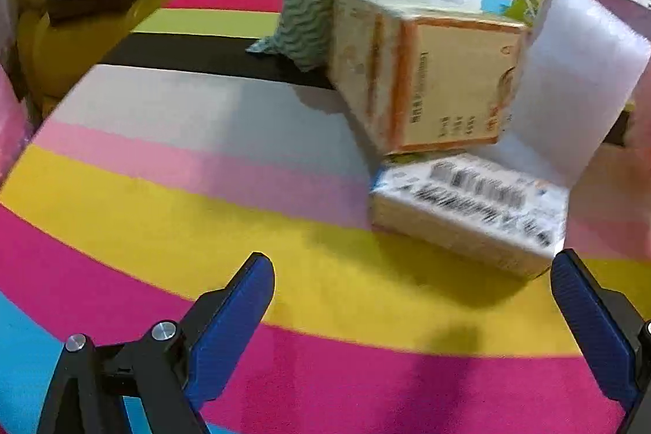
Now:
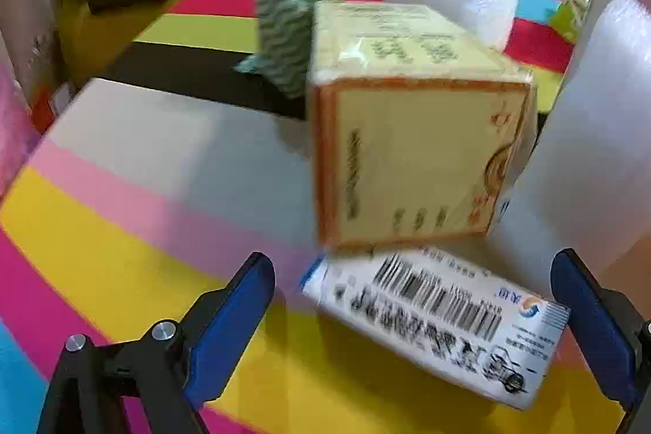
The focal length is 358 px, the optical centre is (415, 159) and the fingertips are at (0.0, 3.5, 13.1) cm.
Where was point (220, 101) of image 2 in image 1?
[240, 75]
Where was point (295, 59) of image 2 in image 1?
[312, 36]
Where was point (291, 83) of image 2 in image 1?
[308, 56]
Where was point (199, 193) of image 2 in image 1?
[236, 147]
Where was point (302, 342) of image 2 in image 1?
[359, 247]
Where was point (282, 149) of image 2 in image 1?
[306, 109]
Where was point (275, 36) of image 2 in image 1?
[300, 15]
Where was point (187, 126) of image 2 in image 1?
[209, 97]
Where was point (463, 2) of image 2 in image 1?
out of view
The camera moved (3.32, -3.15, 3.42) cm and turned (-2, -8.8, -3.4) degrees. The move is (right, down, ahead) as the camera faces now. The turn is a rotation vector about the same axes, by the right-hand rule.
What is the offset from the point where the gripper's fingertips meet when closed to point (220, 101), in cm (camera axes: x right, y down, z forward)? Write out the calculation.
Same point in image 1: (240, 75)
Lens distortion: significant, but it mostly cancels in the depth
With the camera's turn undone = (240, 75) rotated by (2, 8.8, 3.4) degrees = (308, 59)
Parallax in x = 308 − 220 = 88 px
Pixels from centre = 308 − 415 = -107 px
Depth = (focal length × move right − pixels from centre × move ahead) / parallax = (358 × 3.32 − (-107) × 3.42) / 88 = (1188.56 − (-365.94)) / 88 = 1554.5 / 88 = 17.7 cm
Right of the camera ≈ -10.9 cm
Down from the camera ≈ -3.3 cm
Offset = (right, down, depth) − fingertips = (-10.9, -3.3, 17.7) − (0.0, 3.5, 13.1) = (-10.9, -6.8, 4.6) cm
Would the fingertips close on that exact spot? no
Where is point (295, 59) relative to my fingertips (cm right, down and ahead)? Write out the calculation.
Same point in image 1: (312, 36)
Lens distortion: small
With the camera's turn undone = (312, 36) rotated by (2, 8.8, 3.4) degrees = (376, 22)
Parallax in x = 376 − 295 = 81 px
Pixels from centre = 376 − 415 = -39 px
Depth = (focal length × move right − pixels from centre × move ahead) / parallax = (358 × 3.32 − (-39) × 3.42) / 81 = (1188.56 − (-133.38)) / 81 = 1321.94 / 81 = 16.3 cm
Right of the camera ≈ -5.9 cm
Down from the camera ≈ -4.9 cm
Offset = (right, down, depth) − fingertips = (-5.9, -4.9, 16.3) − (0.0, 3.5, 13.1) = (-5.9, -8.4, 3.2) cm
Would the fingertips close on that exact spot? no
